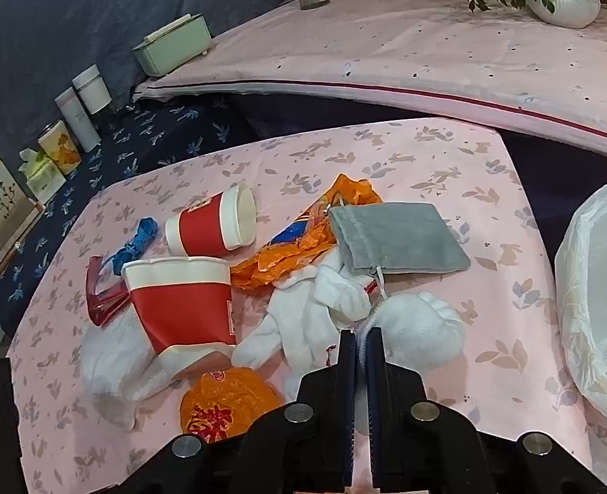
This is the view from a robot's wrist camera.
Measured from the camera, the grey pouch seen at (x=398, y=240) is 25 centimetres away.
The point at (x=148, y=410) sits 26 centimetres from the camera.
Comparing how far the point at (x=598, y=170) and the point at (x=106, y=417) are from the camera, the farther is the point at (x=598, y=170).
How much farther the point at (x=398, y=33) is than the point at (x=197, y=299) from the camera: 30 centimetres.
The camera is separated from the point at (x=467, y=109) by 37 centimetres.
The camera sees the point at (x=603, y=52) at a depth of 37 centimetres.
